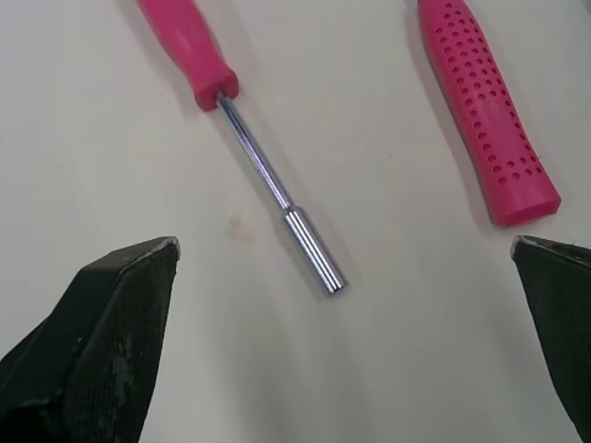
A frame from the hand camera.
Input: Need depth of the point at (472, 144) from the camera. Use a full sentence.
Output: From the lens, the point at (472, 144) is about 182mm away.
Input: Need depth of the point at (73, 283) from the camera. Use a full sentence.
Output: From the lens, the point at (73, 283) is about 72mm away.
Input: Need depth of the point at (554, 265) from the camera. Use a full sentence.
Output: From the lens, the point at (554, 265) is about 85mm away.
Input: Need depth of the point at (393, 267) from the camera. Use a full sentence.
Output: From the lens, the point at (393, 267) is about 178mm away.
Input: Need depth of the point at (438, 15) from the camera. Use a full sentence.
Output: From the lens, the point at (438, 15) is about 191mm away.
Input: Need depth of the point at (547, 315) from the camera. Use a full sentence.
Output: From the lens, the point at (547, 315) is about 89mm away.
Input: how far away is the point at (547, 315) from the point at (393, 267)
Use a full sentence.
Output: The estimated distance from the point at (547, 315) to the point at (393, 267) is 90mm.
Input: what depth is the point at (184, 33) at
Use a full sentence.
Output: Seen from the camera, the point at (184, 33) lies at a depth of 188mm.
